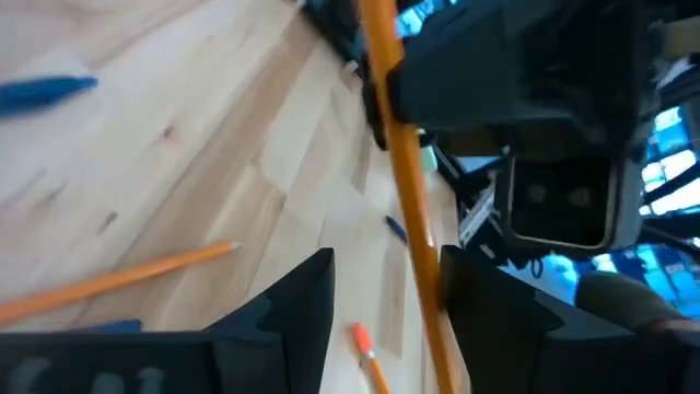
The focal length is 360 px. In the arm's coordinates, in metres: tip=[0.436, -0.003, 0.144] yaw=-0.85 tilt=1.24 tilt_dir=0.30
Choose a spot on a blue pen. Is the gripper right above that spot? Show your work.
Blue pen: at (30, 94)
Spot straight below the gripper: (159, 355)
Offset right in the image ≈ -0.110 m
Offset up in the image ≈ 0.101 m
Image right, in the arm's axes = (cos(yaw), sin(yaw)) = (cos(-0.85), sin(-0.85)) = (0.660, -0.751)
Image up, in the arm's axes = (-sin(yaw), cos(yaw)) = (0.751, 0.660)
Move = offset right * image right + offset up * image up = -0.110 * (0.660, -0.751) + 0.101 * (0.751, 0.660) = (0.003, 0.149) m
New position = tip + move = (0.436, -0.003) + (0.003, 0.149) = (0.439, 0.146) m
Length of the move = sqrt(0.003^2 + 0.149^2) = 0.149 m
Lined up (within 0.02 m)? 0.149 >= 0.02, so no
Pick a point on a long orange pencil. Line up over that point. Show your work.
Long orange pencil: at (81, 290)
Spot straight below the gripper: (159, 355)
Offset right in the image ≈ -0.047 m
Offset up in the image ≈ 0.017 m
Image right, in the arm's axes = (cos(yaw), sin(yaw)) = (cos(-0.85), sin(-0.85)) = (0.660, -0.751)
Image up, in the arm's axes = (-sin(yaw), cos(yaw)) = (0.751, 0.660)
Move = offset right * image right + offset up * image up = -0.047 * (0.660, -0.751) + 0.017 * (0.751, 0.660) = (-0.018, 0.047) m
New position = tip + move = (0.436, -0.003) + (-0.018, 0.047) = (0.418, 0.044) m
Length of the move = sqrt((-0.018)^2 + 0.047^2) = 0.050 m
Lined up to begin with (within 0.02 m)? 0.050 >= 0.02, so no
